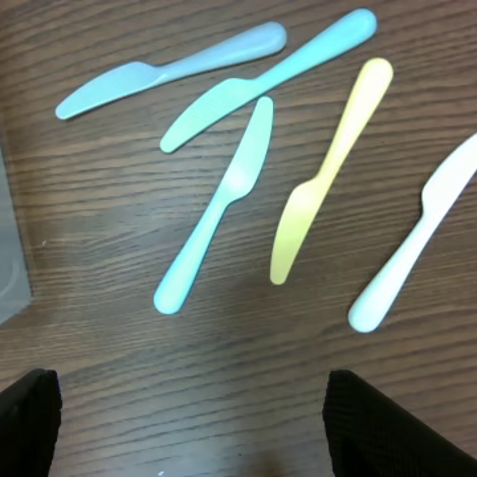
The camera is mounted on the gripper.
Query: I'm aiming for the yellow knife seen at (308, 196): left or right from here?
Result: right
Query: Determine whether the white knife seen at (455, 172) is within 10 centimetres of the end-effector fingertips.
Result: no
Query: How far ahead along the tool axis is the yellow knife seen at (308, 196) from the TCP? Answer in cm. Round it.
Result: 22
